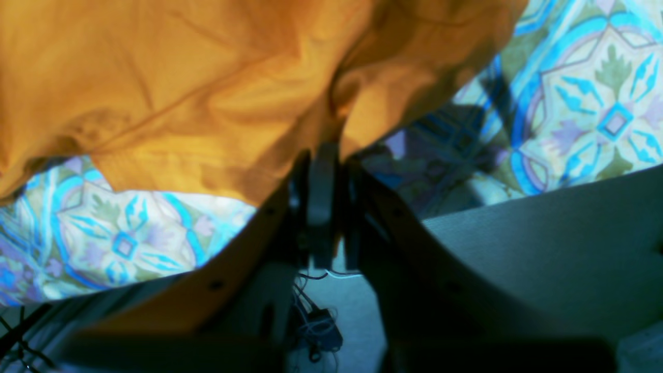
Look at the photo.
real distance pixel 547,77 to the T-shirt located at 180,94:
15.1 centimetres
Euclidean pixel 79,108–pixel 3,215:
9.9 centimetres
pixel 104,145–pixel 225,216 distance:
6.1 centimetres
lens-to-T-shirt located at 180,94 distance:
11.4 centimetres
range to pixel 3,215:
15.5 centimetres
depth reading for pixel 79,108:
11.8 centimetres
